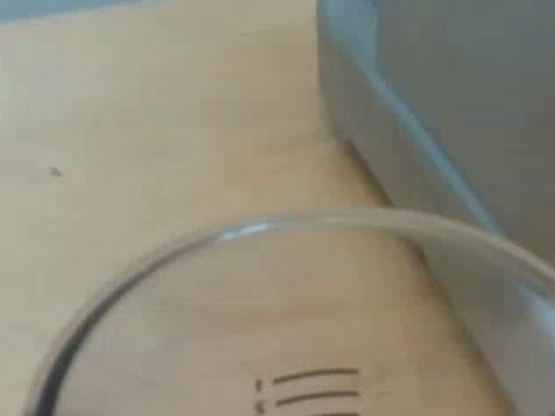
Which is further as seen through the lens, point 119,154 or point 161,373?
point 119,154

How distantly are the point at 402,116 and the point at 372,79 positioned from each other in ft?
0.081

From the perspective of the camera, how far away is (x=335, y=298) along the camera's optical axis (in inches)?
4.63

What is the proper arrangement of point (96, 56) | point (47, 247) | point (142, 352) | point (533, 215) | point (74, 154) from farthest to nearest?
point (96, 56) > point (74, 154) > point (47, 247) > point (533, 215) > point (142, 352)

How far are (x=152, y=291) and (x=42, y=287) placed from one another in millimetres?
219

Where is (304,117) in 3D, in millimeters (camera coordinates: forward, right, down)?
(396, 10, -33)

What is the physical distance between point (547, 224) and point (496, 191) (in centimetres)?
2.4

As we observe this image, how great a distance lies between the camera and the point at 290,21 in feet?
1.522

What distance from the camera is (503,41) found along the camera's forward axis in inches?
9.10

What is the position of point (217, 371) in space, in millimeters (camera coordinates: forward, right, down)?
(119, -7, 18)

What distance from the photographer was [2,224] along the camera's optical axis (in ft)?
1.152

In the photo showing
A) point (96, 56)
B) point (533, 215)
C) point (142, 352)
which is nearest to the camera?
point (142, 352)

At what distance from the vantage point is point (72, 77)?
0.434 m

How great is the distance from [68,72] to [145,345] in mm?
342

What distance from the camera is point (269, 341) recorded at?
0.120 metres

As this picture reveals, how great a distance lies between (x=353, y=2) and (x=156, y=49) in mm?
130

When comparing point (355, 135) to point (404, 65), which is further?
point (355, 135)

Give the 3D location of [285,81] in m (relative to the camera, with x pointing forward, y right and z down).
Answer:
(0.420, 0.003, -0.050)

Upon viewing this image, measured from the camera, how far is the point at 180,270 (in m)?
0.112

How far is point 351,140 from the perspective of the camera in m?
0.344

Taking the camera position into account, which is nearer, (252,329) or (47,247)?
(252,329)

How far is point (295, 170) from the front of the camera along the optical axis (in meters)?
0.367

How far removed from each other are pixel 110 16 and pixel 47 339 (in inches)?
8.52
